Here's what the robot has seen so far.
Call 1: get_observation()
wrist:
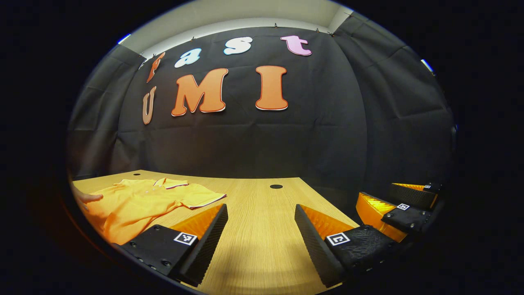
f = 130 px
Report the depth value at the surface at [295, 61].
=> 24.5 inches
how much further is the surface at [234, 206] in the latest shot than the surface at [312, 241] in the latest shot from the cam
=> 11.5 inches
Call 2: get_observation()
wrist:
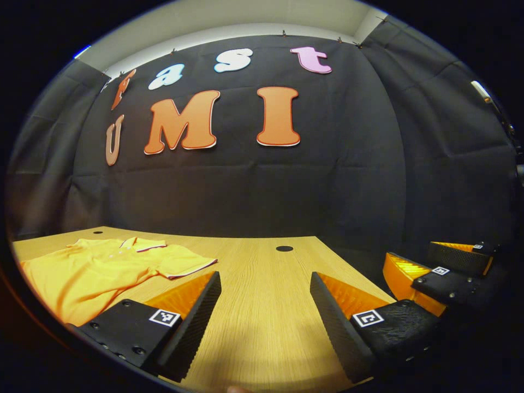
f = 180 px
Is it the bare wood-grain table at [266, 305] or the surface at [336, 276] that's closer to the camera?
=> The bare wood-grain table at [266, 305]
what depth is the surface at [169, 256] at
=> 17.3 inches
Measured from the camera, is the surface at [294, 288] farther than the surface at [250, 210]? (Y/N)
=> N
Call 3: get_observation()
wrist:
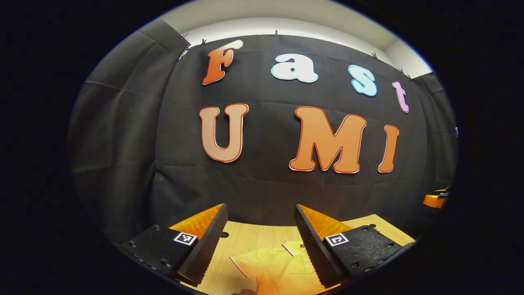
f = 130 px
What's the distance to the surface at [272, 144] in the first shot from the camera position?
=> 26.2 inches
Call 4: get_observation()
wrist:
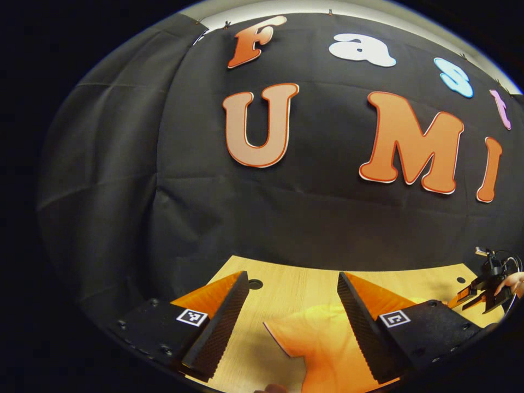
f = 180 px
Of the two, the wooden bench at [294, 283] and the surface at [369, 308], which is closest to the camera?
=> The surface at [369, 308]
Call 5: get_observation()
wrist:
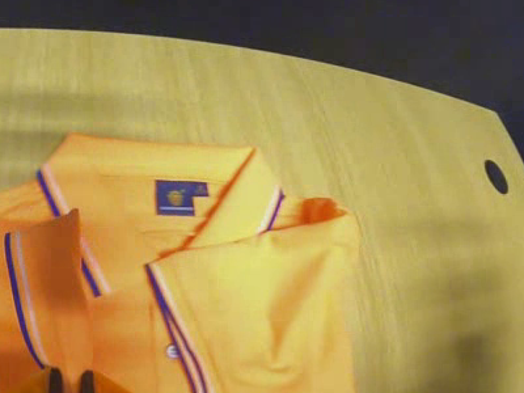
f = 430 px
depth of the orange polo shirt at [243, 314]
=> 10.5 inches
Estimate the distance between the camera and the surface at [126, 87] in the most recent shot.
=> 13.6 inches
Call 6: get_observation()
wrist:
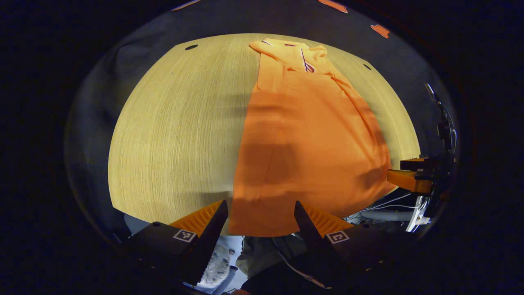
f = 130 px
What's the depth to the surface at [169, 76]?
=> 9.6 inches
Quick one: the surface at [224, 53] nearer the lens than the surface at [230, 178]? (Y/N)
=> N
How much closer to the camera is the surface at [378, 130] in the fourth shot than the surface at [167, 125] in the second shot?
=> 10.3 inches
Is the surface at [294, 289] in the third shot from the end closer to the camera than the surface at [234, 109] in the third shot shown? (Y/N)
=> Y
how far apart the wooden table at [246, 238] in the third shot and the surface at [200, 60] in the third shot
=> 50.0 inches
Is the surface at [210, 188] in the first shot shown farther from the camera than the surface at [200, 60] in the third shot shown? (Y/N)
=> N
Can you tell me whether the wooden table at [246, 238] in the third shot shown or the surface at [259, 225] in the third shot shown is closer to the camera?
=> The wooden table at [246, 238] in the third shot shown
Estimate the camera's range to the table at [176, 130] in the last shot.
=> 7.9 inches
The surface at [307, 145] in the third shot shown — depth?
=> 22.1 inches
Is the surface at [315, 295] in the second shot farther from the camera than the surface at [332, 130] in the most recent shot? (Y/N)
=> N
